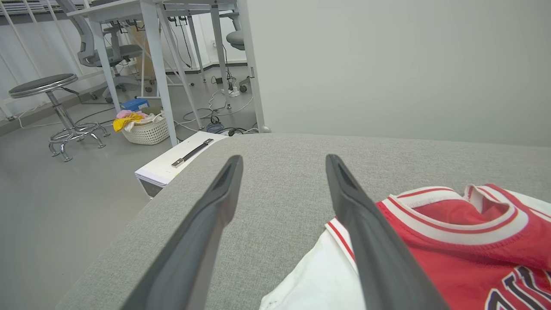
**Question:** Which one is closer to the lens, the point at (122,198) or the point at (80,65), in this image?
**Answer:** point at (122,198)

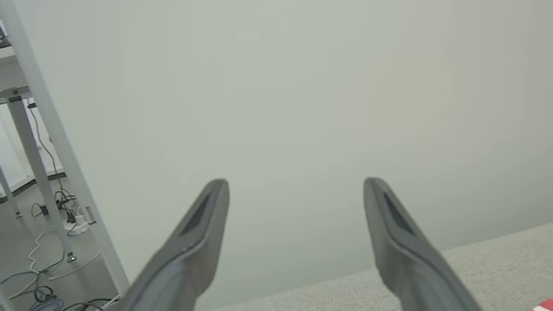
**Question:** Which one is closer to the lens, the point at (491,96) or the point at (68,277), in this image?
**Answer:** point at (491,96)

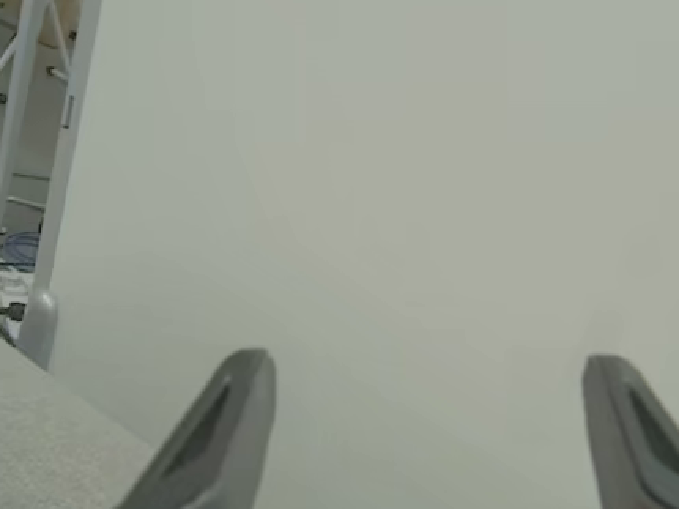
**Question:** Which one is closer to the lens, the point at (561,497) or the point at (188,189), in this image?
**Answer:** point at (561,497)

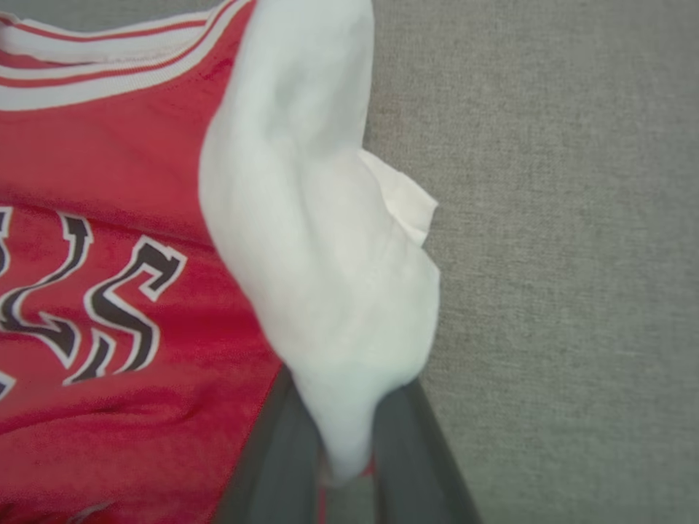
**Question:** Which one is closer to the lens, the point at (101,106) or the point at (127,474), in this image?
**Answer:** point at (127,474)

